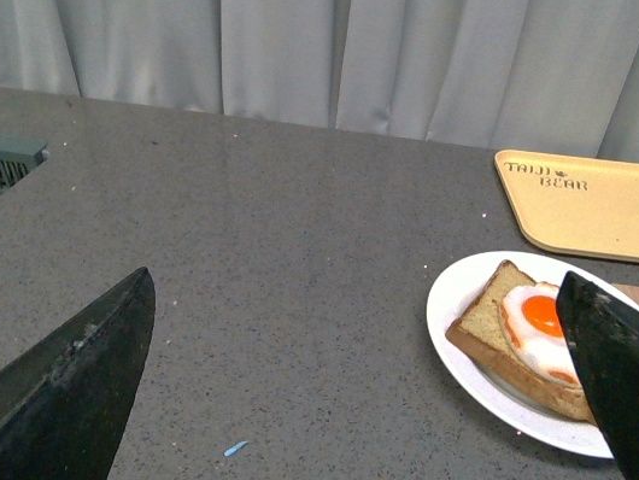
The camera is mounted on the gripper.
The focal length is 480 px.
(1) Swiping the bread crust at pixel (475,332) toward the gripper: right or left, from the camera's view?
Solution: Left.
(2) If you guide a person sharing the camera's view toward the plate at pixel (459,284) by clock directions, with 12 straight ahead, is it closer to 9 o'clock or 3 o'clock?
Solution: 3 o'clock.
